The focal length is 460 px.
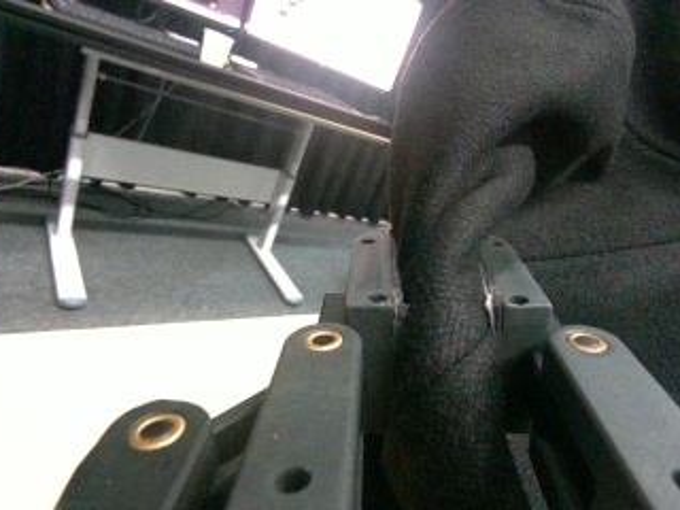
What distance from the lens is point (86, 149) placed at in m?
1.588

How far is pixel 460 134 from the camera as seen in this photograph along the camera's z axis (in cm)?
9.6

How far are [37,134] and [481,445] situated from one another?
7.101 ft

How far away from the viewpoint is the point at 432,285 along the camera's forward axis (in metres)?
0.084

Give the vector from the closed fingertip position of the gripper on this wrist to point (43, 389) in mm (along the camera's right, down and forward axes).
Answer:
(-268, 106, 299)

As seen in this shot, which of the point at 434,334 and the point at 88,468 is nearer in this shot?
the point at 88,468

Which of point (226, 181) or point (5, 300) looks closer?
point (5, 300)

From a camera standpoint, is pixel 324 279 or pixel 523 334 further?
pixel 324 279

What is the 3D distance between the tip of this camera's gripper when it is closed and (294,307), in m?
1.748

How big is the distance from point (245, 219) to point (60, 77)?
94.5 centimetres

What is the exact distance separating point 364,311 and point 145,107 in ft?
6.358

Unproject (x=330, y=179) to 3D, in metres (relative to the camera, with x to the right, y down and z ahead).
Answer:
(-0.047, -0.415, 2.563)

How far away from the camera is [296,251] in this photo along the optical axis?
90.47 inches

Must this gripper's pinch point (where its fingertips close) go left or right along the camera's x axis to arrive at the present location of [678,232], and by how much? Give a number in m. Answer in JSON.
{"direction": "right", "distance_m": 0.112}

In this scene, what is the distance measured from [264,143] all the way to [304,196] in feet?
1.775

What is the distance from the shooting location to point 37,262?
1535 mm

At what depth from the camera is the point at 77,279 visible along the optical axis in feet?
4.870

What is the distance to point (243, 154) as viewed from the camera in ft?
6.733

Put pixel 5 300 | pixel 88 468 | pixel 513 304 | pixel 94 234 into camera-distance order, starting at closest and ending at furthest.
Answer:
pixel 88 468 < pixel 513 304 < pixel 5 300 < pixel 94 234

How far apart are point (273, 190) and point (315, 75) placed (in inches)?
19.89

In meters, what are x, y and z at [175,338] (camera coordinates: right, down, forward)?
(-0.178, 0.092, 0.522)

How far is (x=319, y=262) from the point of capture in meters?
2.281

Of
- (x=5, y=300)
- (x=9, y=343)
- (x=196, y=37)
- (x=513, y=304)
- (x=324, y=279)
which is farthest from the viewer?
(x=324, y=279)

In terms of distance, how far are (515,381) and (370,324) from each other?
0.028m

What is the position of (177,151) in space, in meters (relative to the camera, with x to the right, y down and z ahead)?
(-0.578, -0.370, 1.716)

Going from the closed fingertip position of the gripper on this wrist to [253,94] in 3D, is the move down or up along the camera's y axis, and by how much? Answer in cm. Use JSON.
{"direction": "up", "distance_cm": 39.2}

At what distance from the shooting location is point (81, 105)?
1.404 m
